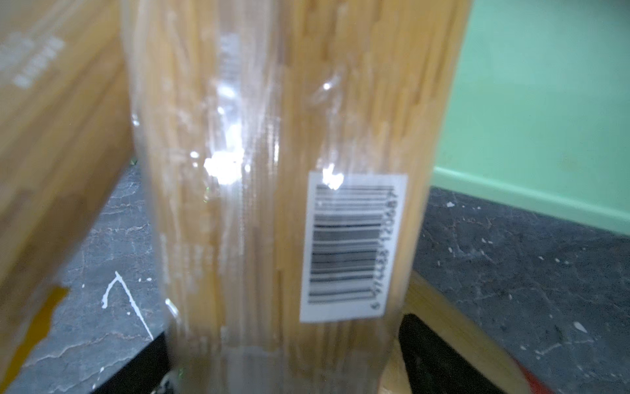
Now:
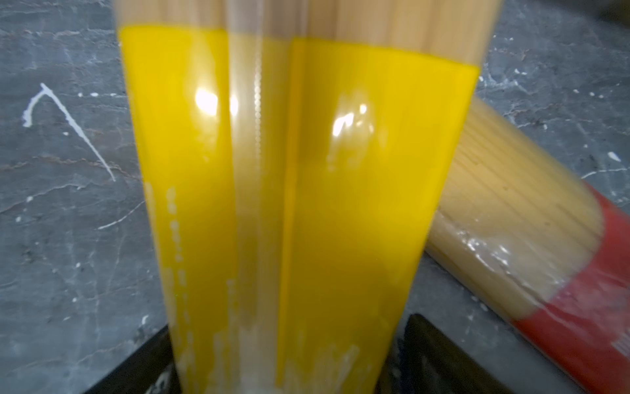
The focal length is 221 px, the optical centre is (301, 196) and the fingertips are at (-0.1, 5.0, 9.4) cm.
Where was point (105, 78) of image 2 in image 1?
[157, 266]
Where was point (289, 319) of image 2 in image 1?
out of view
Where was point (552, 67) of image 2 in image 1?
[517, 234]
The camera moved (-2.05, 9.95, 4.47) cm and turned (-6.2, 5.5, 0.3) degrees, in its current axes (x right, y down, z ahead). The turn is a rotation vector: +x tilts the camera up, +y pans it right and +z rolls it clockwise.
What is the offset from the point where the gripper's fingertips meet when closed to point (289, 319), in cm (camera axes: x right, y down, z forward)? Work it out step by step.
Same point in image 1: out of view, so can't triangulate
Depth by eye ≈ 5.9 cm
Right of the camera ≈ -0.3 cm
Down from the camera ≈ 3.1 cm
Offset = (right, down, depth) - fingertips = (-0.3, 3.1, 5.9) - (-0.1, 5.0, 9.4) = (-0.2, -1.9, -3.5) cm
Between the fingers? no
